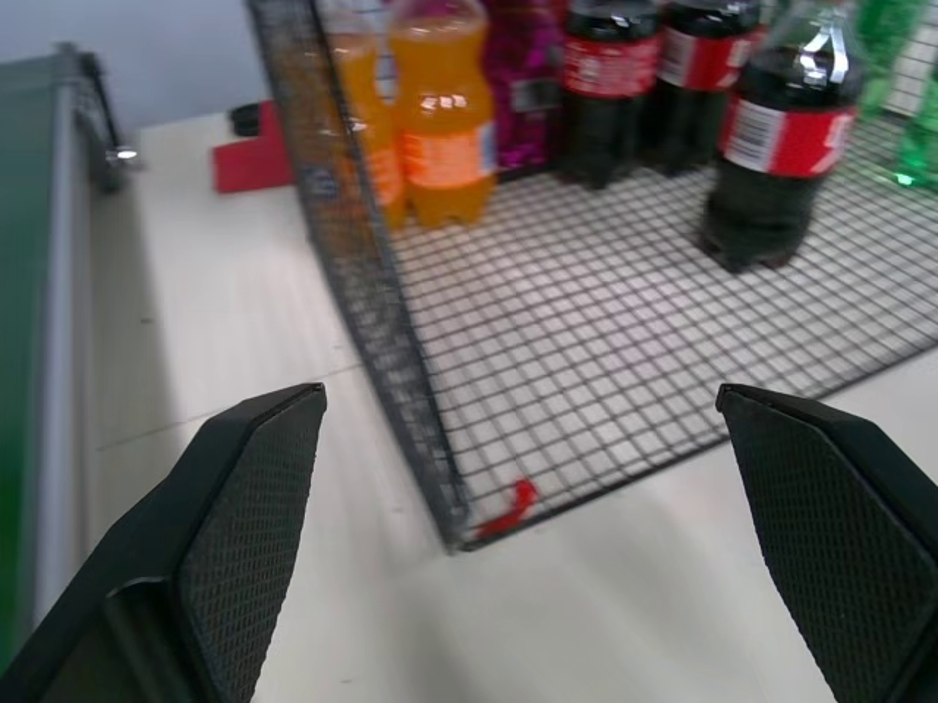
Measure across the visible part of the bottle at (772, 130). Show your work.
Actual size ≈ 5.9 cm
Endpoints: (727, 117), (842, 152)
Apparent size = √((842 − 727)² + (152 − 117)²) = 120 px
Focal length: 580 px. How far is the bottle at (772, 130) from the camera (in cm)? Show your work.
Depth = focal length × actual size / apparent size = 580 × 5.9 / 120 = 28.5 cm
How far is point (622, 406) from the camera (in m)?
0.28
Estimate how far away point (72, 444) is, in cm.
18.8
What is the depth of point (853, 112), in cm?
28.0
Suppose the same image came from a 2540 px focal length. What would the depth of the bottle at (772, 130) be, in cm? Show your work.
Depth = focal length × actual size / apparent size = 2540 × 5.9 / 120 = 124.9 cm
